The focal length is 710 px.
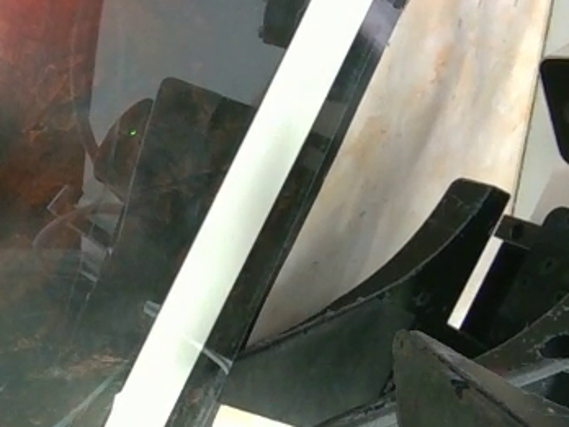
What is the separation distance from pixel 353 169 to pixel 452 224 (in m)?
0.04

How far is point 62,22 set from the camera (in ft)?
0.44

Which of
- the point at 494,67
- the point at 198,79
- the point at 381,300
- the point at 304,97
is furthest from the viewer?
the point at 494,67

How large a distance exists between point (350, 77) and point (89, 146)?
0.321 feet

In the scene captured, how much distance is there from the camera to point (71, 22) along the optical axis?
0.14m

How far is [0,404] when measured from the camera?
0.502 ft

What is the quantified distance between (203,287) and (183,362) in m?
0.02

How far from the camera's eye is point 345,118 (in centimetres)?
22.9

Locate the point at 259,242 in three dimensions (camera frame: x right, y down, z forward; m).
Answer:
(-0.008, 0.009, 0.214)

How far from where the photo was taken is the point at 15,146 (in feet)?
0.44

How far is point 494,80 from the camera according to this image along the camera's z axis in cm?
31.6

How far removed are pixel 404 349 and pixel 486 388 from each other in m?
0.03

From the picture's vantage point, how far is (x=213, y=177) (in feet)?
0.61

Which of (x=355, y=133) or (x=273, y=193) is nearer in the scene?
(x=273, y=193)

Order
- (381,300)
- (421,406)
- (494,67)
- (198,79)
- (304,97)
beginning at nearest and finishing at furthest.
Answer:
(421,406) → (198,79) → (304,97) → (381,300) → (494,67)

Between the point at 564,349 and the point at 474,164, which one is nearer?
the point at 564,349

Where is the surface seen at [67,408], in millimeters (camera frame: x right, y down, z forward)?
(-55, 50, 172)

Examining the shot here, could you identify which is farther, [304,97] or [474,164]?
[474,164]

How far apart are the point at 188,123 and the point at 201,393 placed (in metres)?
0.09

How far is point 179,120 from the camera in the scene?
0.555 ft

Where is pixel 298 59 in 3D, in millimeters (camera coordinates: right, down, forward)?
(3, -42, 198)

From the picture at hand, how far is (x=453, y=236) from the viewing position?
0.25 metres

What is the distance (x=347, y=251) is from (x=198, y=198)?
94mm
